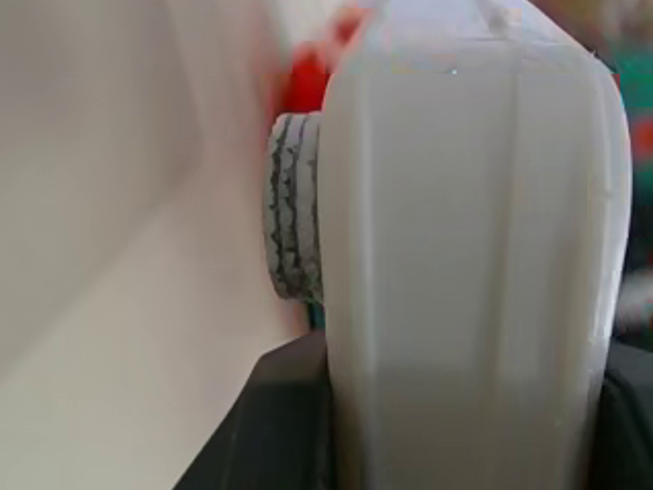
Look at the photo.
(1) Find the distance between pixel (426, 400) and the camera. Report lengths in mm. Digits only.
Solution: 72
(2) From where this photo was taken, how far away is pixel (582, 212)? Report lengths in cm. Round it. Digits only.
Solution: 7
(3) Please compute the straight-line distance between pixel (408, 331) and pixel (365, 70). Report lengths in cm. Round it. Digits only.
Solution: 2
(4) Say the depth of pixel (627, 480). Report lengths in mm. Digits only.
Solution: 67
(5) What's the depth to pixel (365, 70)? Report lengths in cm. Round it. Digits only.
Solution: 7
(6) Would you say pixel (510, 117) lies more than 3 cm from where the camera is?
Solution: yes
